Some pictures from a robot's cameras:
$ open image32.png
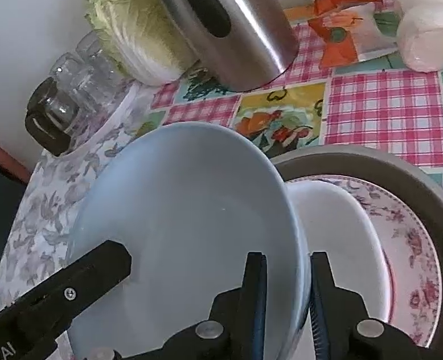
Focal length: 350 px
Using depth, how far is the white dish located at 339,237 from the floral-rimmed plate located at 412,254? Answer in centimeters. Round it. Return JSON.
{"answer_cm": 10}

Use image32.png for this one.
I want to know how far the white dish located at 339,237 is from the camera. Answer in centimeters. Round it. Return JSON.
{"answer_cm": 15}

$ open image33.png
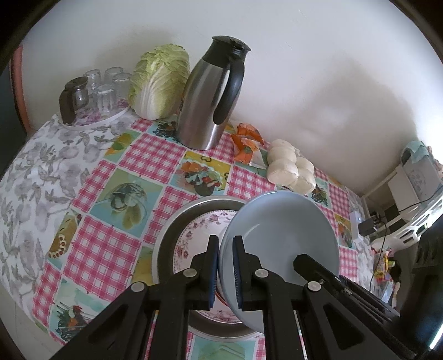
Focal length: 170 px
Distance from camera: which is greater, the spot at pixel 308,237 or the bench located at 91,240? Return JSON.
{"answer": "bench located at 91,240"}

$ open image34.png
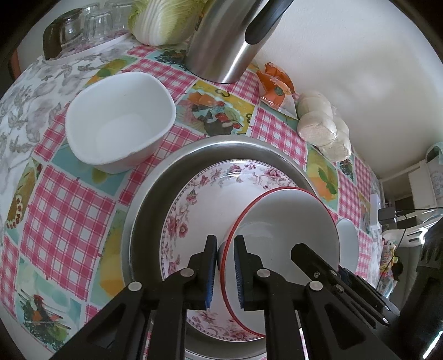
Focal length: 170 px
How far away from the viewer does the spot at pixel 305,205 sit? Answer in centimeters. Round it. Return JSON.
{"answer_cm": 13}

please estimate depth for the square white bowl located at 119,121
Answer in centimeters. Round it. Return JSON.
{"answer_cm": 17}

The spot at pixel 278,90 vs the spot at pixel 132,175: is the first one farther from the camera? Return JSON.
{"answer": true}

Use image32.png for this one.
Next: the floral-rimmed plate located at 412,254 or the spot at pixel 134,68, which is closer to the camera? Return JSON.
{"answer": "floral-rimmed plate located at 412,254"}

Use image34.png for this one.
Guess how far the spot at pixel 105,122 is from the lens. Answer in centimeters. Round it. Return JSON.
{"answer_cm": 16}

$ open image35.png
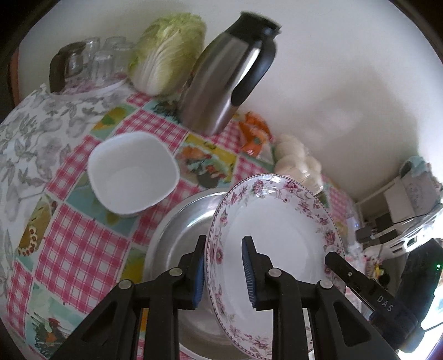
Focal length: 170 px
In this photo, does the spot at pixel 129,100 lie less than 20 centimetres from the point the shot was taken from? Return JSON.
{"answer": false}

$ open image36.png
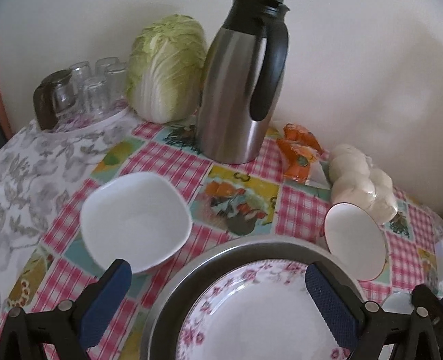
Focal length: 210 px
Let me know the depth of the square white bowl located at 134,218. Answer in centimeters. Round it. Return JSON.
{"answer_cm": 25}

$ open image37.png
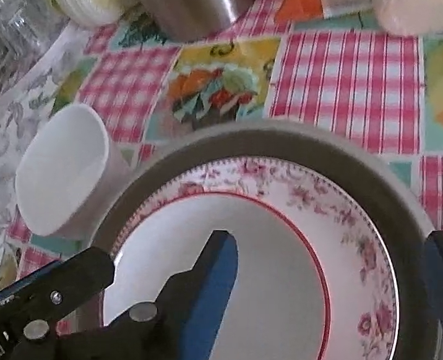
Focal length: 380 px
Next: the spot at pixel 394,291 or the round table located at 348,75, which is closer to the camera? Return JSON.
{"answer": "spot at pixel 394,291"}

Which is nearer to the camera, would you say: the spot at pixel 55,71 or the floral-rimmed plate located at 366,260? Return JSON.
{"answer": "floral-rimmed plate located at 366,260"}

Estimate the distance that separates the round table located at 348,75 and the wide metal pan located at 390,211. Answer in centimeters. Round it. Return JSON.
{"answer_cm": 15}

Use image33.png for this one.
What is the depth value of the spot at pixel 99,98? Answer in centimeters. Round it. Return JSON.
{"answer_cm": 30}

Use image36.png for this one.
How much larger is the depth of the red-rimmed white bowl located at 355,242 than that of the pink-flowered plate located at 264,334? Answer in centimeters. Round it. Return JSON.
{"answer_cm": 9}

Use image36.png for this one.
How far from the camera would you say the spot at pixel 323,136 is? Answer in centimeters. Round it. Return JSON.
{"answer_cm": 47}

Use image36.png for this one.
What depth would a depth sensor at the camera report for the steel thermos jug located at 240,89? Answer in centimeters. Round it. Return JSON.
{"answer_cm": 27}

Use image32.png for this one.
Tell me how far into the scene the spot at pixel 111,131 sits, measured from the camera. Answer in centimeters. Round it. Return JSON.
{"answer_cm": 58}

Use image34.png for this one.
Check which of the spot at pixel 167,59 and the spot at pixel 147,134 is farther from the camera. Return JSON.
{"answer": "spot at pixel 167,59"}

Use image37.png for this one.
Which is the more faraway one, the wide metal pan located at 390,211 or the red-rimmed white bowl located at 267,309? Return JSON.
{"answer": "red-rimmed white bowl"}

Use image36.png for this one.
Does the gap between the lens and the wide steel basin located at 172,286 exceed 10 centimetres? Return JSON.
{"answer": true}

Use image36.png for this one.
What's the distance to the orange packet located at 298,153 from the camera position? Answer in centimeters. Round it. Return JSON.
{"answer_cm": 34}

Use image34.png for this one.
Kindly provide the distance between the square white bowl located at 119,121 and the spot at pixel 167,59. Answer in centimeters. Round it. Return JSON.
{"answer_cm": 18}

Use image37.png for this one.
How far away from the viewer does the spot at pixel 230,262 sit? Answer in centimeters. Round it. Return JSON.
{"answer_cm": 12}

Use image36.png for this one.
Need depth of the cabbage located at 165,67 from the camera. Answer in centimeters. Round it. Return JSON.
{"answer_cm": 29}

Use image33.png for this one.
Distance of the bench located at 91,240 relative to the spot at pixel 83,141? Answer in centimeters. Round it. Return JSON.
{"answer_cm": 26}

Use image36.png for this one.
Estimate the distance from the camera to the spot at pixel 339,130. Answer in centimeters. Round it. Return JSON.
{"answer_cm": 45}

